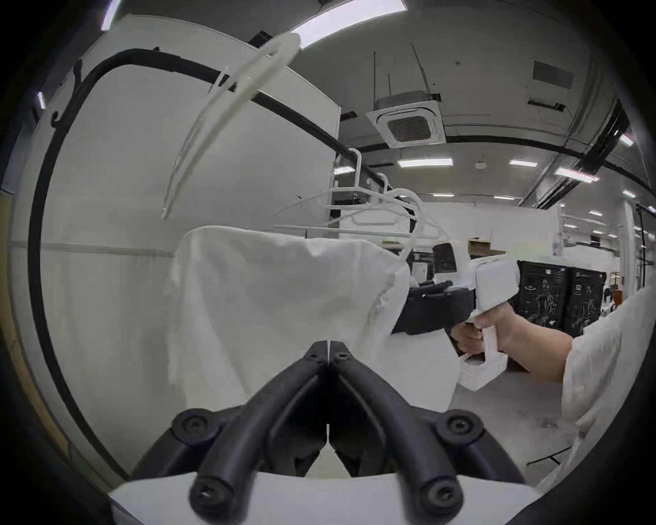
The picture puts the spot at pixel [420, 275] at a depth of 2.6 meters.
Relative to the camera, the spot at pixel [167, 216] sits at a depth of 0.4 meters.
From the viewpoint of this photo, the spot at pixel [454, 189] is 4.4 meters away.
Seen from the camera, the spot at pixel [305, 135] lies at a depth of 0.7 meters.
In this image, the depth of the spot at pixel [243, 124] is roughly 0.5 meters.
The spot at pixel [445, 163] sits 3.4 meters from the camera.
Seen from the camera, the spot at pixel [355, 102] lies at a depth of 3.6 meters.
